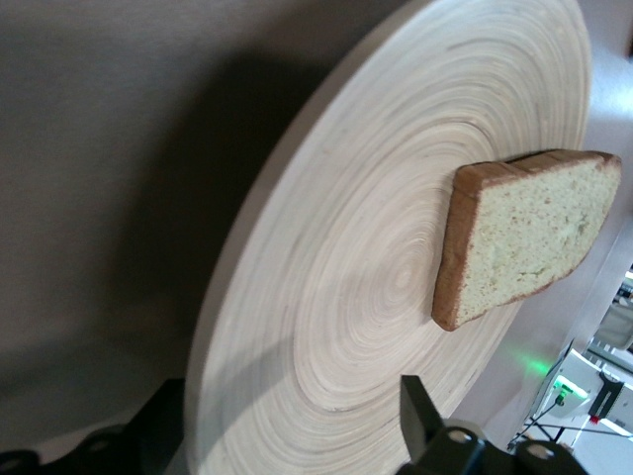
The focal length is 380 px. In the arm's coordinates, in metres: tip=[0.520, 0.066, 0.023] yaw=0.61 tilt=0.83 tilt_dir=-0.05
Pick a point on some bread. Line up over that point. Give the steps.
Bread: at (526, 217)
Where the gripper would land: (281, 372)
Gap right in the picture ≈ 0.178 m
Gap up in the picture ≈ 0.022 m
Picture right, in the arm's axes = (cos(yaw), sin(yaw)) = (cos(0.61), sin(0.61)) = (0.820, 0.573)
Picture up, in the arm's axes = (-sin(yaw), cos(yaw)) = (-0.573, 0.820)
Move = gap right * picture right + gap up * picture up = 0.178 * (0.820, 0.573) + 0.022 * (-0.573, 0.820) = (0.133, 0.120) m
Goal = tip + move = (0.520, 0.066) + (0.133, 0.120) = (0.653, 0.186) m
Length of the move = sqrt(0.133^2 + 0.120^2) = 0.179 m
Lined up before the move (within 0.02 m)? 0.179 >= 0.02, so no
